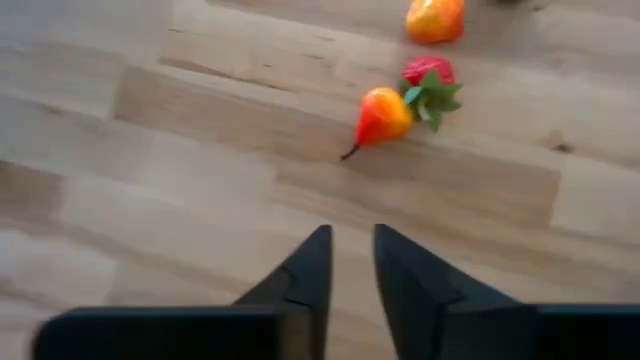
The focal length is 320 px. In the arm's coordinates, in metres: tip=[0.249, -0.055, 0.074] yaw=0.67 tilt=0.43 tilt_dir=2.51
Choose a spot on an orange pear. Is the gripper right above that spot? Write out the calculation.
Orange pear: at (380, 118)
Going straight down, the gripper lands at: (361, 217)
Gap right in the picture ≈ 0.011 m
Gap up in the picture ≈ 0.055 m
Picture right, in the arm's axes = (cos(yaw), sin(yaw)) = (cos(0.67), sin(0.67)) = (0.784, 0.621)
Picture up, in the arm's axes = (-sin(yaw), cos(yaw)) = (-0.621, 0.784)
Move = gap right × picture right + gap up × picture up = 0.011 × (0.784, 0.621) + 0.055 × (-0.621, 0.784) = (-0.026, 0.050) m
Target = tip + move = (0.249, -0.055) + (-0.026, 0.050) = (0.223, -0.005) m
Distance to move = √((-0.026)² + 0.050²) = 0.056 m
Lined up (within 0.02 m)? 0.056 ≥ 0.02, so no
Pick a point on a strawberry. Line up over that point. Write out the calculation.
Strawberry: at (428, 84)
Going straight down, the gripper lands at: (361, 217)
Gap right in the picture ≈ 0.036 m
Gap up in the picture ≈ 0.073 m
Picture right, in the arm's axes = (cos(yaw), sin(yaw)) = (cos(0.67), sin(0.67)) = (0.784, 0.621)
Picture up, in the arm's axes = (-sin(yaw), cos(yaw)) = (-0.621, 0.784)
Move = gap right × picture right + gap up × picture up = 0.036 × (0.784, 0.621) + 0.073 × (-0.621, 0.784) = (-0.017, 0.080) m
Target = tip + move = (0.249, -0.055) + (-0.017, 0.080) = (0.232, 0.025) m
Distance to move = √((-0.017)² + 0.080²) = 0.082 m
Lined up before the move (within 0.02 m)? 0.082 ≥ 0.02, so no
